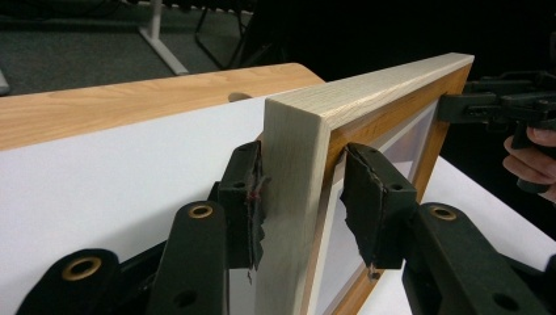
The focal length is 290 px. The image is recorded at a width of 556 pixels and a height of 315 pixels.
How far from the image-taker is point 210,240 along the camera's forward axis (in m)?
0.06

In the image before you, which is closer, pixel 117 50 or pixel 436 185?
pixel 436 185

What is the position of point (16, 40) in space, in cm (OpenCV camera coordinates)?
(-117.5, -52.9, 127.2)

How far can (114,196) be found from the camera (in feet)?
0.80

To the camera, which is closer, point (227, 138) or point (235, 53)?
point (227, 138)

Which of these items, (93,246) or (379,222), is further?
(93,246)

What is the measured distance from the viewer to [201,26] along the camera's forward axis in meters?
2.06

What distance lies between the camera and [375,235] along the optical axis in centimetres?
7.8

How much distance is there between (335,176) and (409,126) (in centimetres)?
12.4

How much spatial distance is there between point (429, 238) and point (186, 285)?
52mm

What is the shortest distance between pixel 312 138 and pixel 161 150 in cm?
25.2

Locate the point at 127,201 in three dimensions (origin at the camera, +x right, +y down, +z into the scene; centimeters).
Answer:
(-13.0, 3.8, 24.5)

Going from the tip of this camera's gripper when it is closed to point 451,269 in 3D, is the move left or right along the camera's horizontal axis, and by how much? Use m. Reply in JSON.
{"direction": "right", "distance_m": 0.023}

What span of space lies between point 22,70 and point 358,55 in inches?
54.00

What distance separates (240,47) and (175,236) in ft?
5.56

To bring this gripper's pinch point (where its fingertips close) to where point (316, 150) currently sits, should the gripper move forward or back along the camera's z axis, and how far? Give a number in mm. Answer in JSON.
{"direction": "back", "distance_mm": 29}

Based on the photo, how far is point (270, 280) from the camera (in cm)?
12.2

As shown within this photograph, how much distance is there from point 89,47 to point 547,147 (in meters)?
1.77

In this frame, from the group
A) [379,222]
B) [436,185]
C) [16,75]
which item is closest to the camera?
[379,222]

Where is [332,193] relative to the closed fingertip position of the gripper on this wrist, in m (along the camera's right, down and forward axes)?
(0.012, 0.007, 0.001)

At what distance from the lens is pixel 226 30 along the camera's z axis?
2.18 m

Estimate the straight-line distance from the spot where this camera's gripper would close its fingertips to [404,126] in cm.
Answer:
11.4

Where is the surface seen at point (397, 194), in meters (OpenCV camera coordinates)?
(0.031, 0.010, 0.074)

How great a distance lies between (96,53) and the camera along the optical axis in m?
1.42

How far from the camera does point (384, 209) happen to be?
0.246ft

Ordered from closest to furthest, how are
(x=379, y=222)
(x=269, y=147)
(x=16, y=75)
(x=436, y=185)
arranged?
(x=379, y=222) → (x=269, y=147) → (x=436, y=185) → (x=16, y=75)

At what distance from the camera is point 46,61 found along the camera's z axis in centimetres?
124.6
